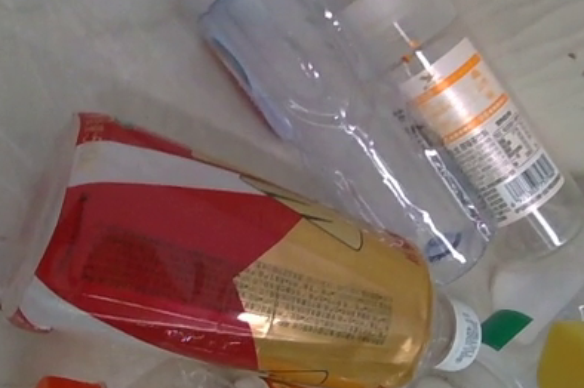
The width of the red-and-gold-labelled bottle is 55 millimeters.
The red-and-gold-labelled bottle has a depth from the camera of 172 millimeters.
